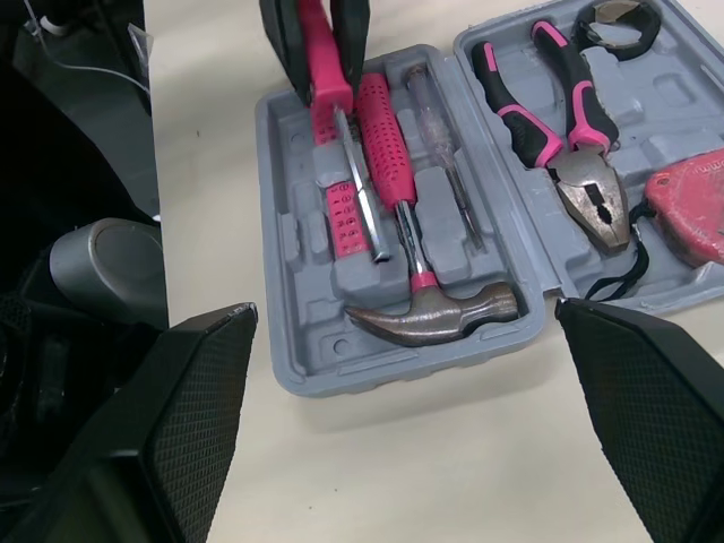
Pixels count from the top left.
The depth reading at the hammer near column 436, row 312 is 0.191 m.
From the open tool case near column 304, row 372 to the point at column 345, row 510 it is 0.061 m.
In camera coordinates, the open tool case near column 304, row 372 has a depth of 0.195 m.
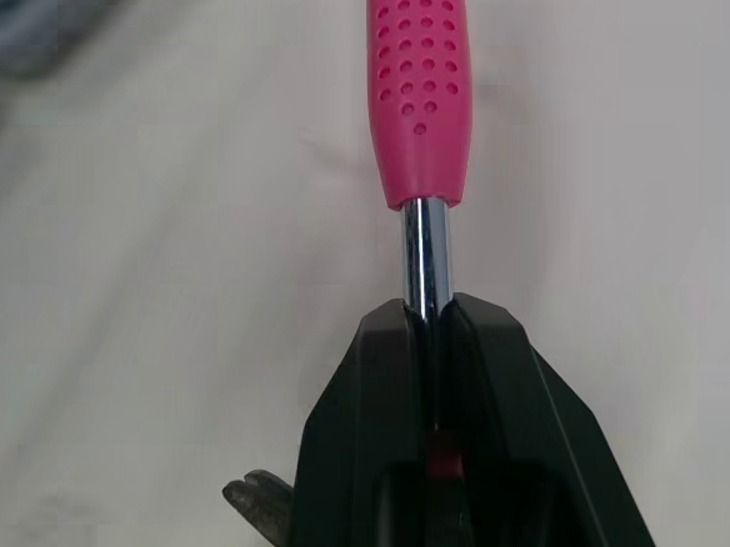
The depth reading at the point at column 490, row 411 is 0.062 m.
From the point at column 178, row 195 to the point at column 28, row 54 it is 0.077 m.
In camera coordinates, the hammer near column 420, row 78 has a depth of 0.098 m.
